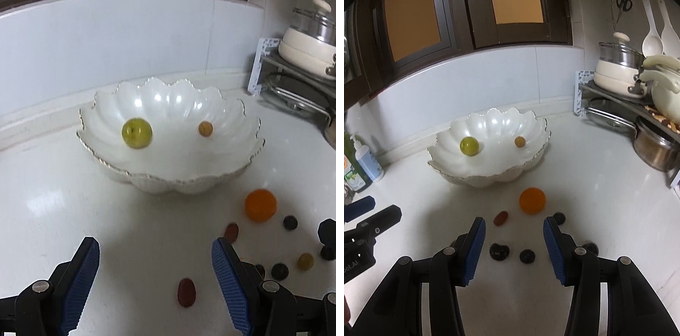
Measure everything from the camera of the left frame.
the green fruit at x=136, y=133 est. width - 48 mm
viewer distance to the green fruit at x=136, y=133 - 349 mm
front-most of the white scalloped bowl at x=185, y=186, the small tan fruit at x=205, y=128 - the white scalloped bowl
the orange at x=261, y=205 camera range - 280 mm
